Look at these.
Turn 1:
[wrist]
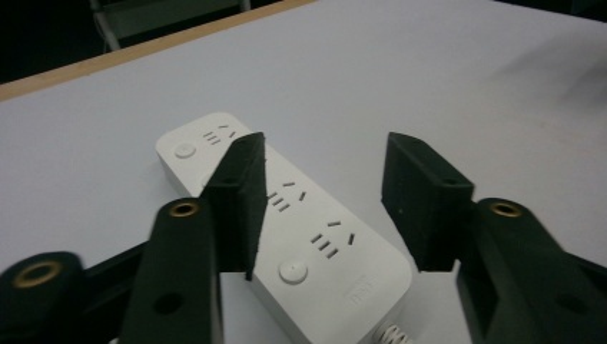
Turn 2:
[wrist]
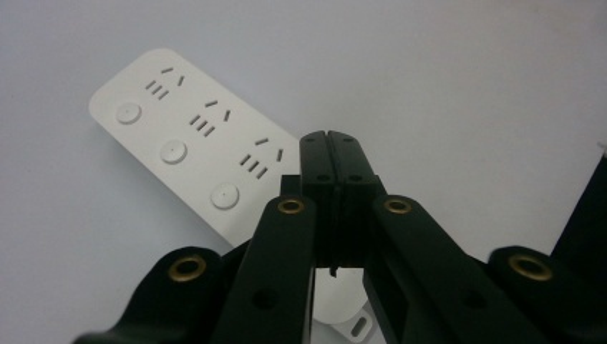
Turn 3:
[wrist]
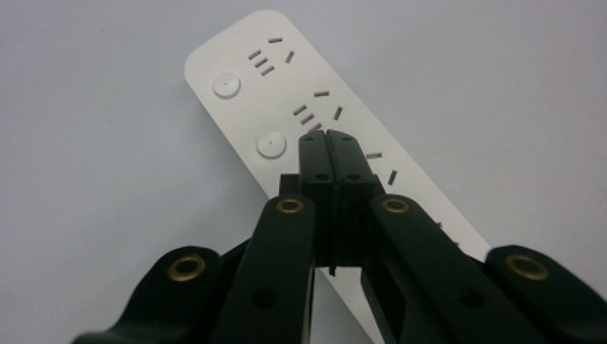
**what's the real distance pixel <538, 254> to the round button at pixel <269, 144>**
Approximately 116 millimetres

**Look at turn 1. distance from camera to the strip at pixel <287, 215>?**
Approximately 188 millimetres

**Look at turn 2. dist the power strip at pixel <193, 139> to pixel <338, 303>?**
Approximately 119 millimetres

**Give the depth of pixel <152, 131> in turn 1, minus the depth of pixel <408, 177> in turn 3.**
151 millimetres

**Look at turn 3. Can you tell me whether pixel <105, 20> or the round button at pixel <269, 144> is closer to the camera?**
The round button at pixel <269, 144>

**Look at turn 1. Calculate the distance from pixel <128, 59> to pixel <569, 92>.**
Approximately 550 millimetres

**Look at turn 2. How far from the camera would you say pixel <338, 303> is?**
Approximately 145 millimetres

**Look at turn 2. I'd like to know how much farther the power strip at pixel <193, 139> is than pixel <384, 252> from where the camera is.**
Approximately 111 millimetres

